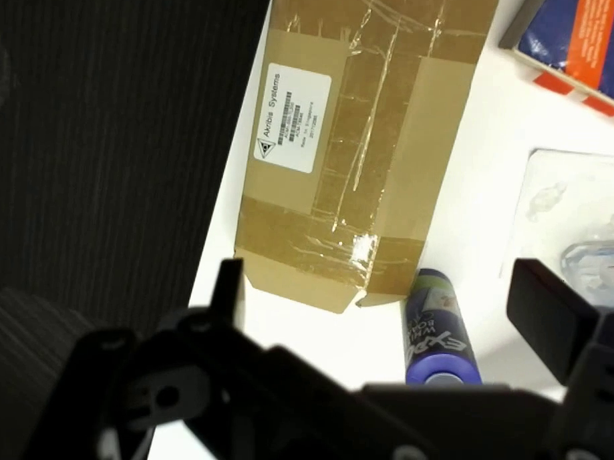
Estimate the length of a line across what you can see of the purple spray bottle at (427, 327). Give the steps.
Physical span ≈ 4.5 cm
Edges: (402, 329), (464, 326)
Span in pixels = √((464 − 402)² + (329 − 326)²) = 62 px
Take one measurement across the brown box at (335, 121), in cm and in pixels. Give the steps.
Physical span ≈ 15.7 cm
Edges: (254, 98), (449, 155)
Span in pixels = √((449 − 254)² + (155 − 98)²) = 203 px
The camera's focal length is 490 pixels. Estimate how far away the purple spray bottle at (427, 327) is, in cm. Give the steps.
Distance from the camera = focal length × physical span ÷ span in pixels = 490 × 4.5 ÷ 62 = 35.6 cm
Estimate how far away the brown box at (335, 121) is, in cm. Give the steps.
Distance from the camera = focal length × physical span ÷ span in pixels = 490 × 15.7 ÷ 203 = 37.9 cm
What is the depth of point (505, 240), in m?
0.454
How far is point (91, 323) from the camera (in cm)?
155.5
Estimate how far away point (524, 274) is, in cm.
15.0
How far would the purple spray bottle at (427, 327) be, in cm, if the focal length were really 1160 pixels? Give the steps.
Distance from the camera = focal length × physical span ÷ span in pixels = 1160 × 4.5 ÷ 62 = 84.2 cm
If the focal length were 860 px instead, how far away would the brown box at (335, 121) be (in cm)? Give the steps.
Distance from the camera = focal length × physical span ÷ span in pixels = 860 × 15.7 ÷ 203 = 66.5 cm
